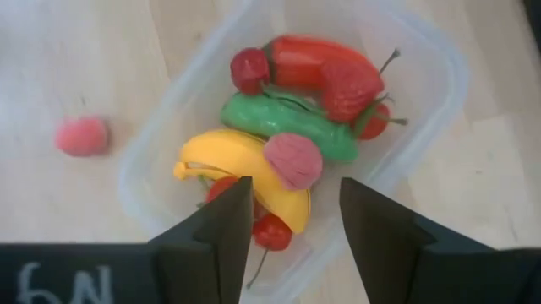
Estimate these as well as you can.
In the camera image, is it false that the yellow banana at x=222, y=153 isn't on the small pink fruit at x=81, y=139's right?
yes
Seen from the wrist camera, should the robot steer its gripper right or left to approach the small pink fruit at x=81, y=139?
left
